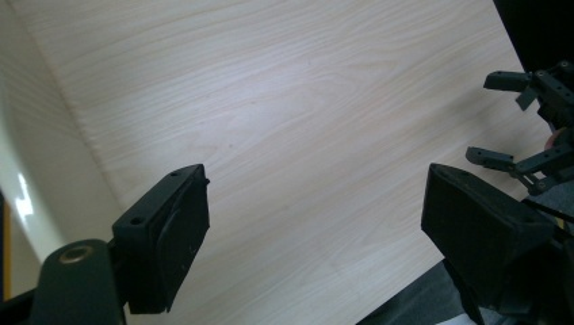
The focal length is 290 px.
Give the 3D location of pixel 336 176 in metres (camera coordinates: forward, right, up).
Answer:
(0.328, 0.055, -0.016)

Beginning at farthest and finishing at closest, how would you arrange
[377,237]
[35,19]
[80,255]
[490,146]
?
[490,146] → [377,237] → [35,19] → [80,255]

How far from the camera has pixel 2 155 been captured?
0.121 m

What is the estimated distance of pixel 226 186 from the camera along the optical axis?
295 millimetres

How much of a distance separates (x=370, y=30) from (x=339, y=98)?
0.096 m

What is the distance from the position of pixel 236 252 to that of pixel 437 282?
29.7 centimetres

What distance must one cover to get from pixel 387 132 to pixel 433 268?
0.209 meters

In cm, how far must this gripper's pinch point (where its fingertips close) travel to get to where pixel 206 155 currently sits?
19.9

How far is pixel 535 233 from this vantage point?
64mm

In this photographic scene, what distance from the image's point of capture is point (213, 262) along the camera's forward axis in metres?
0.286

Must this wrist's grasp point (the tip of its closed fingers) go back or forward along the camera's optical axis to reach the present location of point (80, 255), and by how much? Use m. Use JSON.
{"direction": "back", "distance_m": 0.052}

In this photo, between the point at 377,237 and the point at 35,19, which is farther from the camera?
the point at 377,237

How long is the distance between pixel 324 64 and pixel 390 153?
13.0 cm

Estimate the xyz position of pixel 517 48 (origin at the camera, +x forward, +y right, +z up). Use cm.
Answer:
(44.2, 34.9, 17.4)

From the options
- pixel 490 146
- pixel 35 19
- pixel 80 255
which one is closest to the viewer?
pixel 80 255

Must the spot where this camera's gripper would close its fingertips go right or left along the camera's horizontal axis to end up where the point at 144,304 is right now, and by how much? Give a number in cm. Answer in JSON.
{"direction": "left", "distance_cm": 4.3}

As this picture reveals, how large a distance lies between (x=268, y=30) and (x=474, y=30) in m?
0.289

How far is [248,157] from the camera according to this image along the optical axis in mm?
302

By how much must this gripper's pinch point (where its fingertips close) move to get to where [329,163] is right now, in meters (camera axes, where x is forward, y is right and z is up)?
(0.213, 0.037, 0.007)

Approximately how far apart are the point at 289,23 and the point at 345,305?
0.316 m

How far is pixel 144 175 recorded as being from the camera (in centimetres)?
27.5

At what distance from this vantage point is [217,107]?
0.973 feet

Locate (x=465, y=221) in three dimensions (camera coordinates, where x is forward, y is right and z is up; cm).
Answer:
(8.0, 4.8, -1.6)

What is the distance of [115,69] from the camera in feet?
0.895

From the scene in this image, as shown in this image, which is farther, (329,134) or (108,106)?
(329,134)

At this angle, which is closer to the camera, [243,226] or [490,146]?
[243,226]

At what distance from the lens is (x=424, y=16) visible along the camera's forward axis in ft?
1.230
